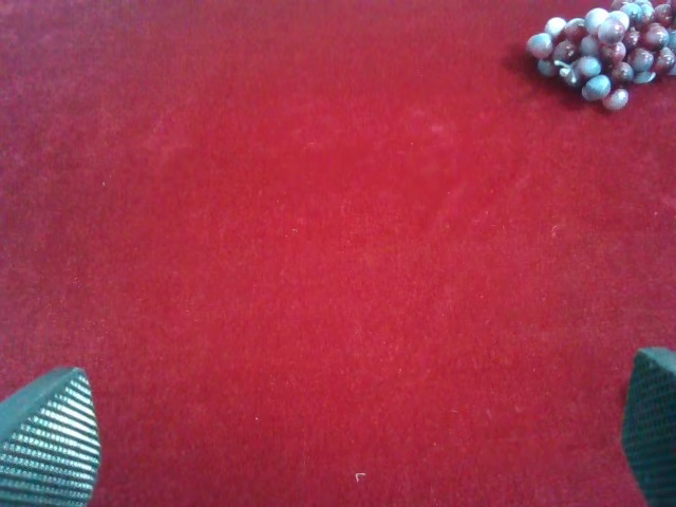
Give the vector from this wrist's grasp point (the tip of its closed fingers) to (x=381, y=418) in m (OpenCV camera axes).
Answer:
(0.020, 0.066, 0.251)

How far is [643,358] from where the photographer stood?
0.373ft

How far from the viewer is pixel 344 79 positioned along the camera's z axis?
529mm

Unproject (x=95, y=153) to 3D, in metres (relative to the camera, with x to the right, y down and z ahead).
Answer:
(-0.180, -0.074, 0.475)

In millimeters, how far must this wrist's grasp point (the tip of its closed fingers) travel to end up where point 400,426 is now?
260

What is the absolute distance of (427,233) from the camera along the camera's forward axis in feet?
1.461

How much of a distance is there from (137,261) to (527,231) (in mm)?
265

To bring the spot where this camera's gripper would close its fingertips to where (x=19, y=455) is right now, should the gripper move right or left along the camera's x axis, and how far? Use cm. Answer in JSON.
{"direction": "left", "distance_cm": 5.1}

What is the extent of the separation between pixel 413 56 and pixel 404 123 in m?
0.079

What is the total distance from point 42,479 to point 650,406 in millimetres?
100

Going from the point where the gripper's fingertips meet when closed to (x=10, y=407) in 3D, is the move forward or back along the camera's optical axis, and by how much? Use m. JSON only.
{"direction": "back", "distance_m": 0.020}

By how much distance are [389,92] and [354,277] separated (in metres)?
0.179

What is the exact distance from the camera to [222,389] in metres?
0.378

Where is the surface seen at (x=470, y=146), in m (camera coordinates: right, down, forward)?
(0.099, -0.083, 0.493)

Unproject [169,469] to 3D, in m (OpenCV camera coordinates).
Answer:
(-0.093, 0.116, 0.352)

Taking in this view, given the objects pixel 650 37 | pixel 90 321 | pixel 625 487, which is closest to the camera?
pixel 625 487

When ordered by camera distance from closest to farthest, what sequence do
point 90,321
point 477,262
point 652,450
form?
1. point 652,450
2. point 90,321
3. point 477,262

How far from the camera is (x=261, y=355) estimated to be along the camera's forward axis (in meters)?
0.390

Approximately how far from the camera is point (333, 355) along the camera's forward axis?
39.2 cm

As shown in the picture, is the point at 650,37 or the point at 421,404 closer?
the point at 421,404

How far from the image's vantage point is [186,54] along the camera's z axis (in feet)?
1.768

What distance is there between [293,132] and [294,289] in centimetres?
14.0

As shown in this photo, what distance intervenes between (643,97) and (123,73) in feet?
1.382

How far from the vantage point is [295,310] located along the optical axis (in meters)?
0.409

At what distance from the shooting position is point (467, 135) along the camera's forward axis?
498 mm

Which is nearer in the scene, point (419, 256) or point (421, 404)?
point (421, 404)

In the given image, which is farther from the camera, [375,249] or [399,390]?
[375,249]
